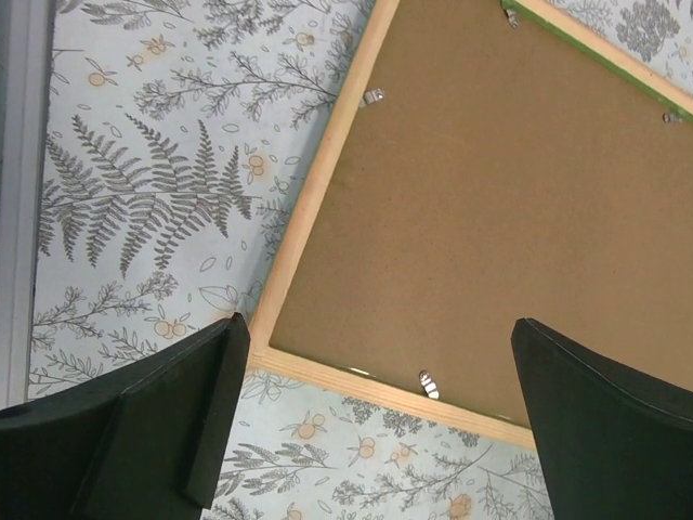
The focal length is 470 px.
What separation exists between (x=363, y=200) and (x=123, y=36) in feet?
0.60

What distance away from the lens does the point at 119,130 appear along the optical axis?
1.001 ft

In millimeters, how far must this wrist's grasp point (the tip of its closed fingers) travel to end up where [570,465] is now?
68

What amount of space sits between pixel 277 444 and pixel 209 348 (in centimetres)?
22.9

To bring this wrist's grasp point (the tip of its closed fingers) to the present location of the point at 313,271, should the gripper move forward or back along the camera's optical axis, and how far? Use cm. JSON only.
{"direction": "forward", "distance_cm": 17.8}

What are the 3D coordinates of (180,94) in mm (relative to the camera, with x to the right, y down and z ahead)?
(-108, -108, 313)

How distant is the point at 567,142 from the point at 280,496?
1.145ft

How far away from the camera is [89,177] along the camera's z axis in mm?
301

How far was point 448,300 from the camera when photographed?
0.35 meters

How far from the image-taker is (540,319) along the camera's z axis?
1.183 feet

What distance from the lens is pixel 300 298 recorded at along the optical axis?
0.32 meters

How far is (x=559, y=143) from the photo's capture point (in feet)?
1.20

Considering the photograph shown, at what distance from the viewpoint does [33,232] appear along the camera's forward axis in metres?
0.30

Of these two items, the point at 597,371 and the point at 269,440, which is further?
the point at 269,440

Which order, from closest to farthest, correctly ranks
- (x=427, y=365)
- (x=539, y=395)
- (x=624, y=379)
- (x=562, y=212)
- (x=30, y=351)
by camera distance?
(x=624, y=379) < (x=539, y=395) < (x=30, y=351) < (x=427, y=365) < (x=562, y=212)

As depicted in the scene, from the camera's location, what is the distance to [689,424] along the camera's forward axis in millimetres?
59

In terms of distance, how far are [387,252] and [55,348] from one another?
0.22 meters

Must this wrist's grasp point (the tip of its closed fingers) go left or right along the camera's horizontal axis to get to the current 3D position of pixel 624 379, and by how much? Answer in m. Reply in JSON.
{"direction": "right", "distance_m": 0.043}

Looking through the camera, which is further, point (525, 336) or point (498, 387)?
point (498, 387)

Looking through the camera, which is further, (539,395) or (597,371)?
(539,395)

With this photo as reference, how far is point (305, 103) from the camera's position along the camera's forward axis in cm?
33.1

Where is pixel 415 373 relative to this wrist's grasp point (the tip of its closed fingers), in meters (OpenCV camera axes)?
(0.040, 0.063, 0.189)

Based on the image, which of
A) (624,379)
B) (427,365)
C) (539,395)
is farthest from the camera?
(427,365)

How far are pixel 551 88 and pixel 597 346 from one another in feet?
0.71

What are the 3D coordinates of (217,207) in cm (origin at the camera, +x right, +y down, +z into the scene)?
(-8.5, -3.5, 31.7)

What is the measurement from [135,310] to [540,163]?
0.31 m

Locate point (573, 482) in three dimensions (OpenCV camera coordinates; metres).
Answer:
(0.050, 0.049, 0.097)
